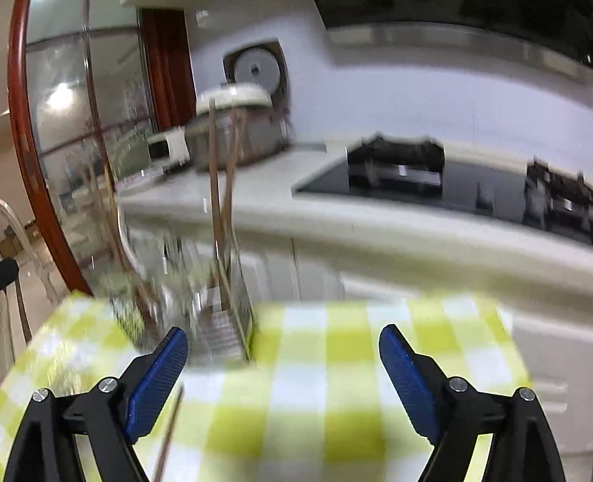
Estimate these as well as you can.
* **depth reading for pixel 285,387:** 25.0 centimeters.
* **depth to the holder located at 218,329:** 24.8 centimeters.
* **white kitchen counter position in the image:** 326,216
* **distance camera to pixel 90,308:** 38.8 centimeters.
